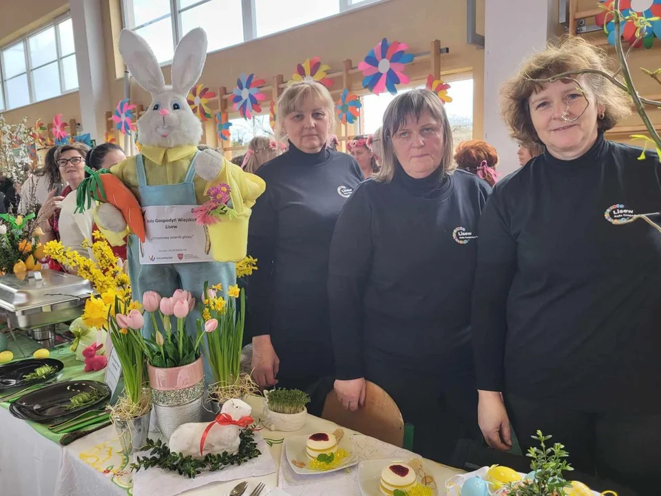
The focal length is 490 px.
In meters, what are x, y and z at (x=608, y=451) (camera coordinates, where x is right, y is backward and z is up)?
(0.55, -0.98, -0.40)

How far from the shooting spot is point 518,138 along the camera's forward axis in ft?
3.71

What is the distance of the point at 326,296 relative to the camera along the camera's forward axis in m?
1.46

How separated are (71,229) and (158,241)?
4.02 ft

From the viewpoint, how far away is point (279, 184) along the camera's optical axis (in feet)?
4.72

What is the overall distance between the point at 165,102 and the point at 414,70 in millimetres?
3131

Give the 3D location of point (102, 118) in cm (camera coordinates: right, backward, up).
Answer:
(-320, -693, 181)

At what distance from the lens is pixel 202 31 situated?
1182 millimetres

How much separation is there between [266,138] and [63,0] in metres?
6.61

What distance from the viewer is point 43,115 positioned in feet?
26.9

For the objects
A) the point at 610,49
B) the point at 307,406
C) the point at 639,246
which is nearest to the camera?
the point at 639,246

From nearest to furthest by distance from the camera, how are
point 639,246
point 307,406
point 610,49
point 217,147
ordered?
1. point 639,246
2. point 307,406
3. point 610,49
4. point 217,147

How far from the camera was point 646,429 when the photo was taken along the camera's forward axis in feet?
3.13

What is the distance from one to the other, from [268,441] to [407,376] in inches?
14.6

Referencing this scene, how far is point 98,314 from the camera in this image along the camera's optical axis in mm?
1188

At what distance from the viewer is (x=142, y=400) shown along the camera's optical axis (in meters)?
1.06

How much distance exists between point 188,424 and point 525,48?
9.94ft

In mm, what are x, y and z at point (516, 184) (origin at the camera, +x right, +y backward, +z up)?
(395, -1051, 136)

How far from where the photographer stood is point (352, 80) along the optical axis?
4.34 m

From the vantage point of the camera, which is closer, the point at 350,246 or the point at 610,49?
the point at 350,246

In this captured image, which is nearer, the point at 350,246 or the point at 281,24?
the point at 350,246

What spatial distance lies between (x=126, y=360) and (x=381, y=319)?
0.60 metres

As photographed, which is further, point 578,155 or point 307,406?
point 307,406
